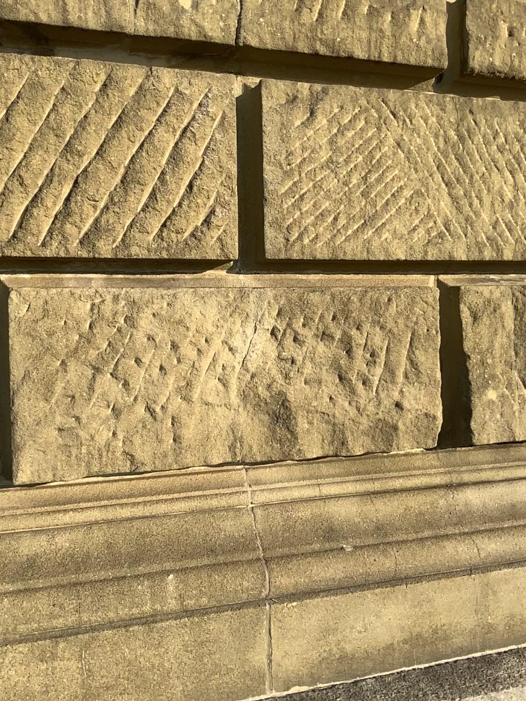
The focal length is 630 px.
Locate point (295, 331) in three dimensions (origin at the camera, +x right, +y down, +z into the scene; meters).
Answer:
(0.08, -0.05, 1.60)

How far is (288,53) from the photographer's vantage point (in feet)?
5.20

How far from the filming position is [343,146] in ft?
5.25

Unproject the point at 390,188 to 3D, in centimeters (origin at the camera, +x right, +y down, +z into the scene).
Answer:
(33, -42, 165)

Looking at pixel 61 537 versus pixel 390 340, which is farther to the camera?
pixel 390 340

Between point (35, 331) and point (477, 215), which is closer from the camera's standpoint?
point (35, 331)

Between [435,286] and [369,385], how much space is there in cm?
36

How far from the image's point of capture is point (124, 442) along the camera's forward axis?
4.93 ft

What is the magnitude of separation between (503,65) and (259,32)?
0.70 meters

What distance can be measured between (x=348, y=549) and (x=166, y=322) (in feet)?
2.36

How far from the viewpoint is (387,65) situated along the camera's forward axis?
1688 mm

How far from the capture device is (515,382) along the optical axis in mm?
1769

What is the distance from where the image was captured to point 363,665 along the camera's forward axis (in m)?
1.60

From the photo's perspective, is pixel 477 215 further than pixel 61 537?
Yes

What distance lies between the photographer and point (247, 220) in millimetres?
1544

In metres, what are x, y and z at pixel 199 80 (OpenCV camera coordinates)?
(-0.15, -0.64, 1.49)

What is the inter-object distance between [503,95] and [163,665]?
172 centimetres

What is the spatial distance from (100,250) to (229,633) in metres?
0.93

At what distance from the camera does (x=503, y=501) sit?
1.78m

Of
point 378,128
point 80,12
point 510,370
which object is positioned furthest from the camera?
point 510,370

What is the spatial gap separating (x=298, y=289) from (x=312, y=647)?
2.86 feet

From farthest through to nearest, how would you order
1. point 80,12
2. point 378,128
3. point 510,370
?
1. point 510,370
2. point 378,128
3. point 80,12

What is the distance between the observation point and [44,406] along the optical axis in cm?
144
